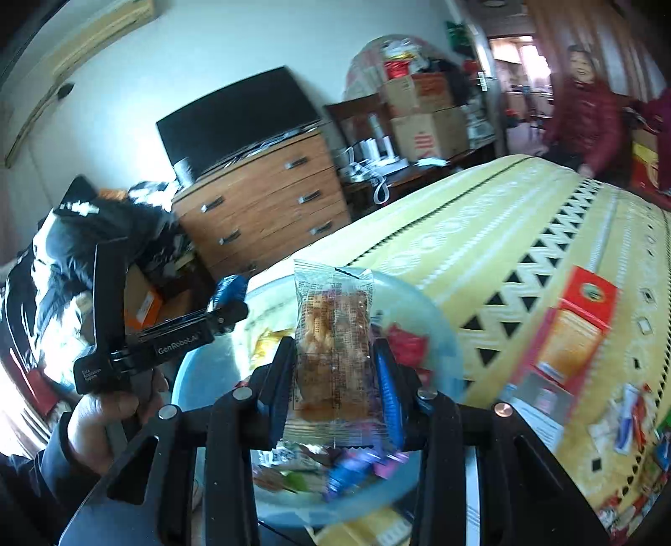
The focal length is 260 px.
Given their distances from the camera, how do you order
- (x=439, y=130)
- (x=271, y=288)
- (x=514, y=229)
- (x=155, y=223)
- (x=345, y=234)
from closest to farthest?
1. (x=271, y=288)
2. (x=514, y=229)
3. (x=345, y=234)
4. (x=155, y=223)
5. (x=439, y=130)

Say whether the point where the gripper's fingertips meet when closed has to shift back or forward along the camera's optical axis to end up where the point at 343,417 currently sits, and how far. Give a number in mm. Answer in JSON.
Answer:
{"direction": "back", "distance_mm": 22}

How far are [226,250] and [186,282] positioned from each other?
0.819 feet

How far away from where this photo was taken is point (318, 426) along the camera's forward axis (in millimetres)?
106

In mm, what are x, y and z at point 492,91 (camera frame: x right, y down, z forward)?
(1265, -1501, 1358)

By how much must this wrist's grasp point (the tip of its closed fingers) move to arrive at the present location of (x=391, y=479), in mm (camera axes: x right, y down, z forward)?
(43, 123, 25)

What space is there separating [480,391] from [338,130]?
1.575 metres

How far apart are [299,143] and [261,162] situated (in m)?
0.196

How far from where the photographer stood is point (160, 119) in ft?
3.273

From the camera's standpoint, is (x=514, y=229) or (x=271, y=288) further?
(x=514, y=229)

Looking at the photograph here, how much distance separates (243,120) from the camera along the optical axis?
1.091m

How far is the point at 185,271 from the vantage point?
1081 mm

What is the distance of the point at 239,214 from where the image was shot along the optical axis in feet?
3.593

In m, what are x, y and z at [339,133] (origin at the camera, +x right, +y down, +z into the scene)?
(0.024, -0.907, 1.432)

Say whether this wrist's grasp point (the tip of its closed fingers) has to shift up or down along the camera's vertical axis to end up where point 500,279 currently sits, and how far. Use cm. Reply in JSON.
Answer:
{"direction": "up", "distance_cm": 3.5}

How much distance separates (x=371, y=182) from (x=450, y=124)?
0.713 meters

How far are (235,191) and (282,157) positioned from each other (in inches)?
10.40

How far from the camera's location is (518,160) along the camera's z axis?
83.8 centimetres

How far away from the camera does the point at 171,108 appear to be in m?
1.002

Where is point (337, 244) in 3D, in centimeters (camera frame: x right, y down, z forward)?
(0.6, -8.9, 67.8)

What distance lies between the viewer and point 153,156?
1063mm

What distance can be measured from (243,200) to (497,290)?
1047mm

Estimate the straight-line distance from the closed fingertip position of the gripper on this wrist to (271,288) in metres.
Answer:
0.278

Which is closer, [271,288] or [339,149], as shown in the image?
[271,288]

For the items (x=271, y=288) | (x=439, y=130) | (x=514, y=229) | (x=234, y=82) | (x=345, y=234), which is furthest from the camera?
(x=439, y=130)

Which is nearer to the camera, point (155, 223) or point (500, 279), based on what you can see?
point (500, 279)

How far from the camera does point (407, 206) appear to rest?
0.743m
